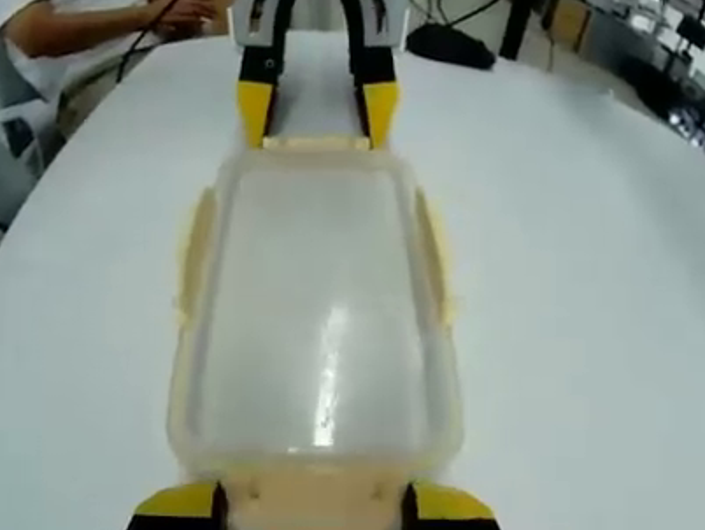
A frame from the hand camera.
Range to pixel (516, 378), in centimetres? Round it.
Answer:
14 centimetres.
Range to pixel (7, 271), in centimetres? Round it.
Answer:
16 centimetres.
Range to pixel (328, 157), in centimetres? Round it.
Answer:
21 centimetres.
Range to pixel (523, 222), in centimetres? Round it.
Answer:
20 centimetres.
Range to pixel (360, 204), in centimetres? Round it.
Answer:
20 centimetres.
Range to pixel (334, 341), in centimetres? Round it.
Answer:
15 centimetres.
